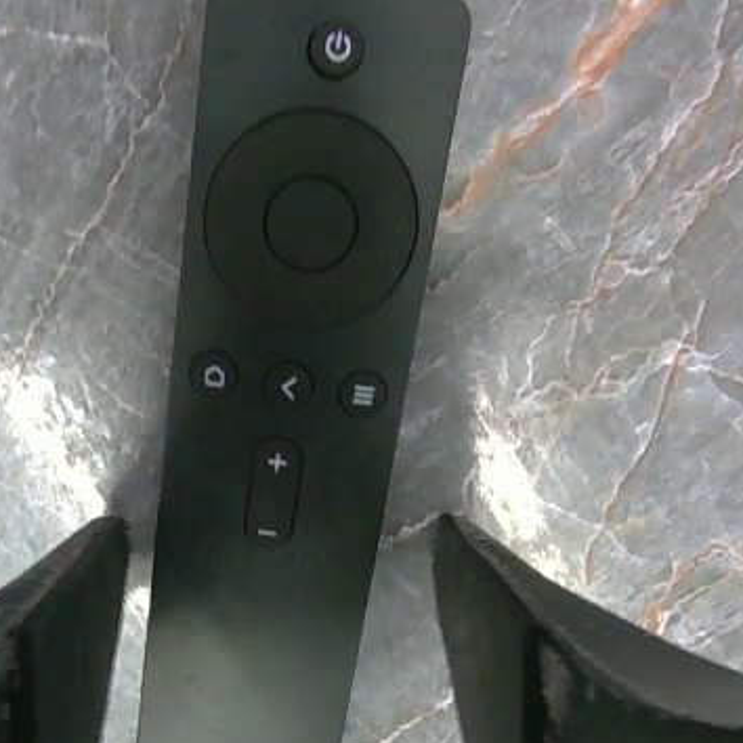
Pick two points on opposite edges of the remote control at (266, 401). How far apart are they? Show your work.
True size ≈ 3.7 cm
Edge pixels: (168, 392), (400, 415)
Size in pixels = √((400 − 168)² + (415 − 392)²) = 233 px
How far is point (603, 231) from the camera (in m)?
0.136
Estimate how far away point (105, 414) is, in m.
0.146
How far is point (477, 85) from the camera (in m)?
0.129
